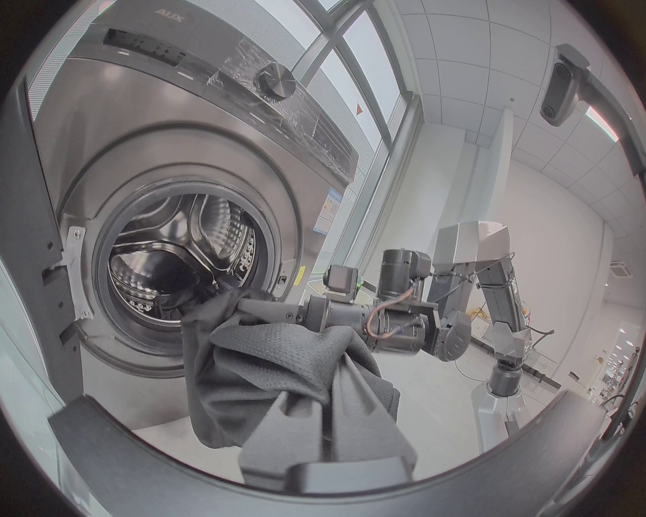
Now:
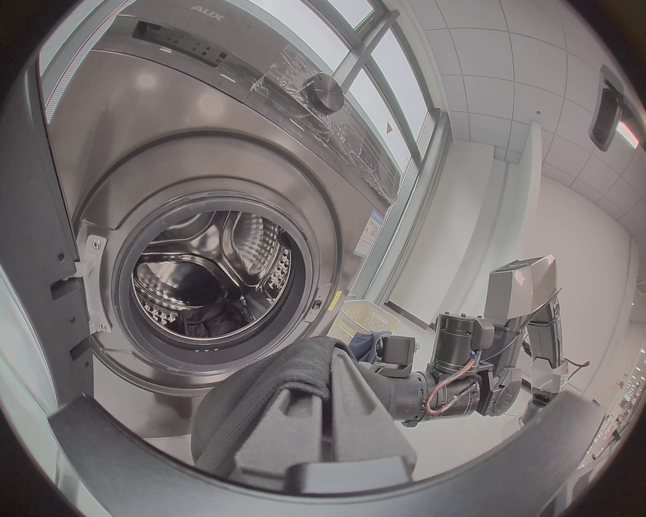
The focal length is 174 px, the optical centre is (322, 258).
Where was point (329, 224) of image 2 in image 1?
[288, 203]
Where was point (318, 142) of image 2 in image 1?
[272, 127]
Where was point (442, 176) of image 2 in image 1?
[413, 157]
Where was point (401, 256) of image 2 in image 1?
[372, 236]
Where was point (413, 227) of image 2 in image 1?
[383, 207]
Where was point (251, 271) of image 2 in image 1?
[220, 255]
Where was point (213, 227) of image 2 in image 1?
[180, 213]
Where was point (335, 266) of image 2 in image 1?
[296, 243]
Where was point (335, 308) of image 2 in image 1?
[301, 283]
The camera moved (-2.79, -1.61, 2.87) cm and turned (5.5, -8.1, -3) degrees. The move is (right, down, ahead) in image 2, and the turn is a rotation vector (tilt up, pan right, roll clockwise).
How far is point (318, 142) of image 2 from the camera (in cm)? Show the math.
Match in image 1: (272, 127)
Lens distortion: too large to triangulate
Depth by eye ~ 21.6 cm
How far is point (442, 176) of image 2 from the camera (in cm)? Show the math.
Match in image 1: (413, 157)
Lens distortion: too large to triangulate
Depth by eye ~ 204.3 cm
